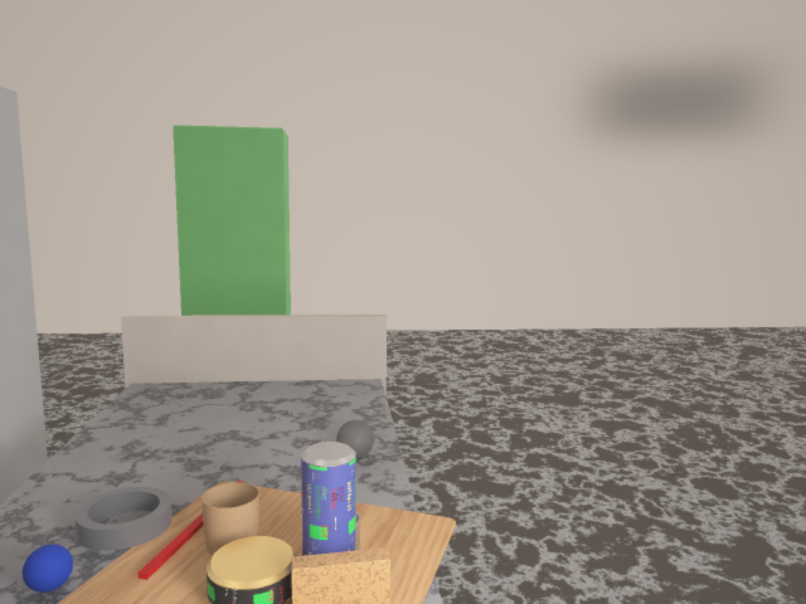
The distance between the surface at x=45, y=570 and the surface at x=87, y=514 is 4.7 inches.
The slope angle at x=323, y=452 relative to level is 0 deg.
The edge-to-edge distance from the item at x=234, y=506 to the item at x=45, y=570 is 4.9 inches.
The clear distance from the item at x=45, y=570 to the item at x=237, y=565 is 5.2 inches.
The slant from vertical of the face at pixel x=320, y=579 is 0 deg.
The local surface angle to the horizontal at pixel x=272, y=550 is 0 deg.
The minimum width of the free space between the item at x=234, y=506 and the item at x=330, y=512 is 2.7 inches.
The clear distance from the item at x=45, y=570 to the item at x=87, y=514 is 1.8 inches.
